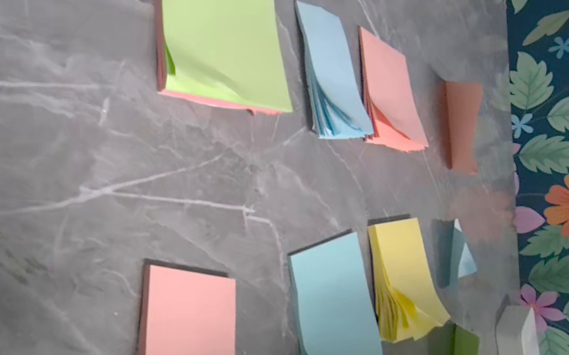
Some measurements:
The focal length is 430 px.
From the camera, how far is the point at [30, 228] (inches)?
4.7 in
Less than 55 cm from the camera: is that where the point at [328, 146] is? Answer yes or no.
Yes
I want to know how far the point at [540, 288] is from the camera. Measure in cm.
72.6 cm
